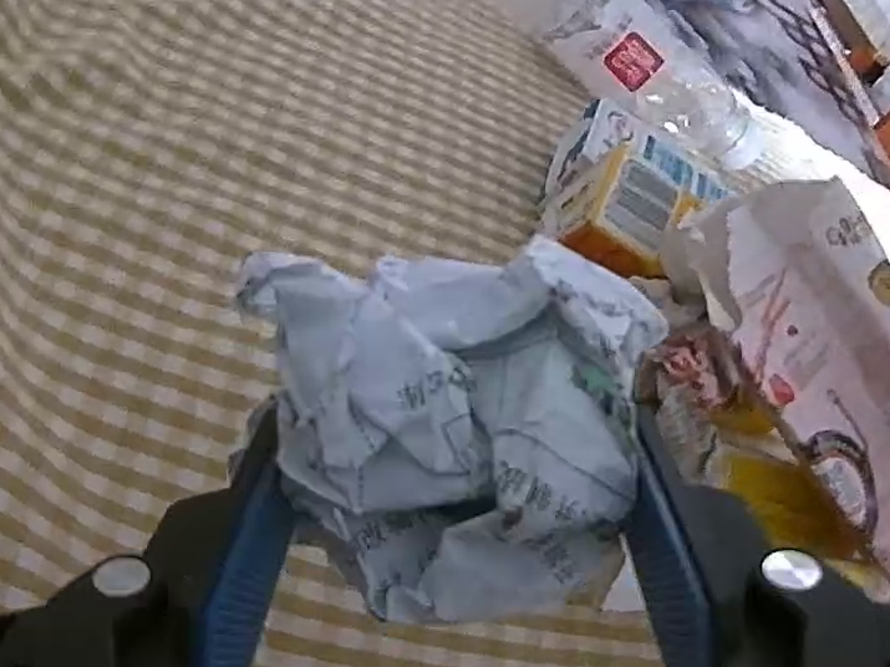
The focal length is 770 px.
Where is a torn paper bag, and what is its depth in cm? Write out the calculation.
Position in the image: (454, 405)
Edges: (280, 441), (632, 423)
Span in pixels = √((632 − 280)² + (441 − 423)²) = 352 px
Physical span ≈ 4.9 cm
Depth = focal length × physical span / span in pixels = 770 × 4.9 / 352 = 10.7 cm
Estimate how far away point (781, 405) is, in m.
0.198
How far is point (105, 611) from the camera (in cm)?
6.6
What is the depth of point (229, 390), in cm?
20.3
